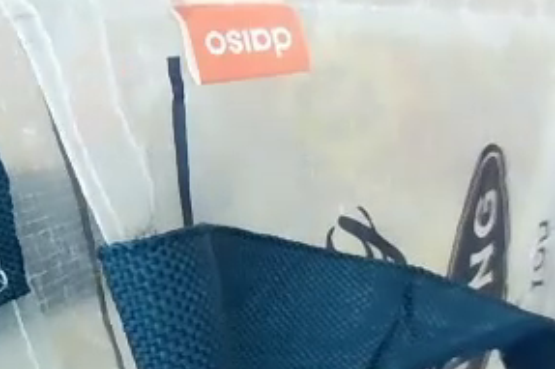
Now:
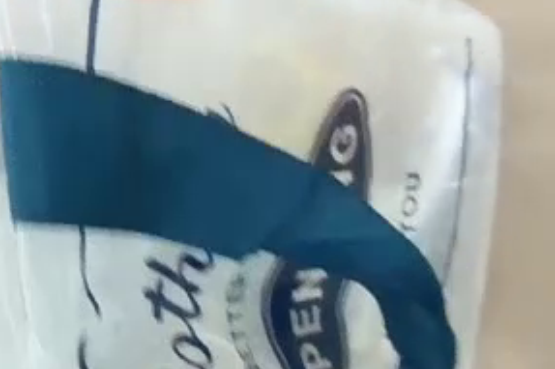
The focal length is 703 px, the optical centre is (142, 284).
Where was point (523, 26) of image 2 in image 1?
out of view
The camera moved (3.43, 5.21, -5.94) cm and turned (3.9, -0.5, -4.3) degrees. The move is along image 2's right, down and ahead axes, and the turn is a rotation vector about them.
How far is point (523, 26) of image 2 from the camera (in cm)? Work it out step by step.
In image 1: out of view, so can't triangulate
Depth by eye ≈ 32.7 cm
